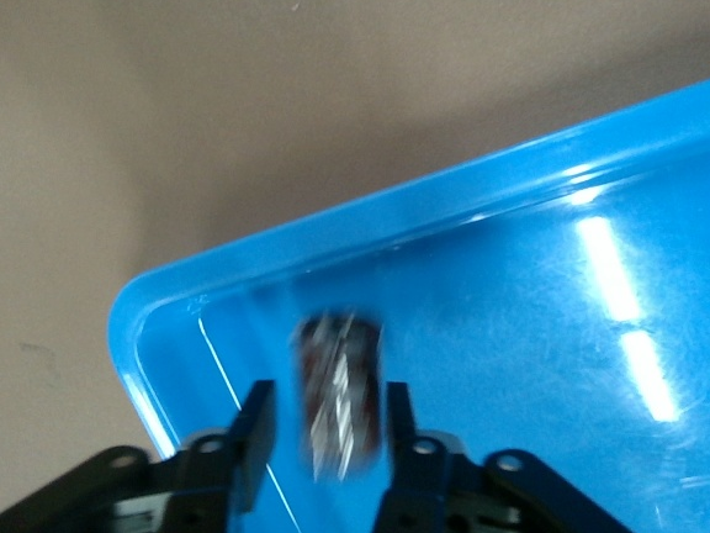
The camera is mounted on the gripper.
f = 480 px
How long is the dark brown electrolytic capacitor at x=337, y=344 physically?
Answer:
Roughly 5.0cm at its longest.
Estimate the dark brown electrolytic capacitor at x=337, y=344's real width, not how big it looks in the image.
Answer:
Best guess: 2.4cm.
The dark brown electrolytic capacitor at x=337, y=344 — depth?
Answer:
Depth: 15.0cm.
